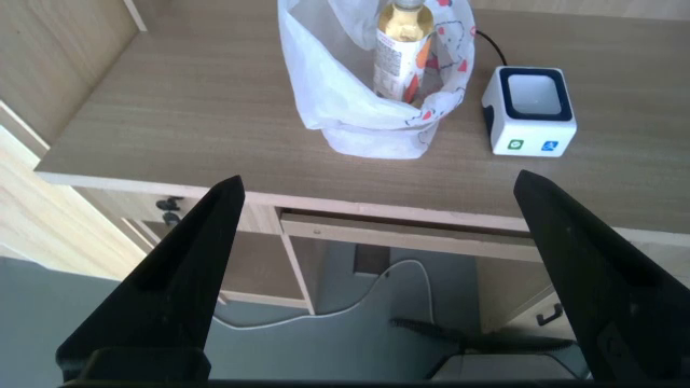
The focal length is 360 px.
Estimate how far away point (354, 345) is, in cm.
102.8
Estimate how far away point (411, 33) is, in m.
0.425
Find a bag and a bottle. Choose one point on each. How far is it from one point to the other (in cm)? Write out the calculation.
Bag: at (374, 127), depth ≈ 42.0 cm
Bottle: at (405, 21), depth ≈ 41.8 cm
Offset in the image plane ≈ 13.1 cm
Depth offset = 42.0 − 41.8 = 0.2 cm
Distance = √(offset in the image plane² + depth offset²) = √(13.1² + 0.2²) = 13.1 cm
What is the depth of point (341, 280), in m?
1.127
